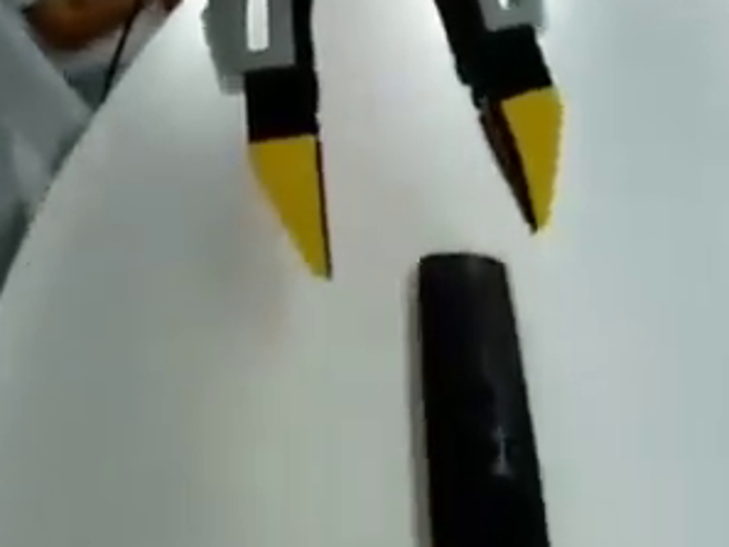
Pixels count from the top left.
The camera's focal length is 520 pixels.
What depth does the camera see the spot at pixel <580, 18> at? A rough figure will do.
Answer: 0.40 m
Say the depth of the spot at pixel <560, 545>. A rough figure will do.
Answer: 0.15 m
How far is the spot at pixel <597, 344> to the spot at pixel <101, 165>? A rough figure will do.
Answer: 0.28 m
What depth does the camera see the spot at pixel <654, 40> at? A rough figure will do.
Answer: 0.39 m
Determine whether the spot at pixel <477, 356> or the spot at pixel <359, 248> is closer to the camera.
Answer: the spot at pixel <477, 356>
Looking at this photo, is the spot at pixel <101, 165> farther from the camera than the spot at pixel <597, 344>?
Answer: yep
Determine the distance from the spot at pixel <580, 18> to the spot at pixel <560, 545>. A rough figure will do.
Answer: 0.44 m
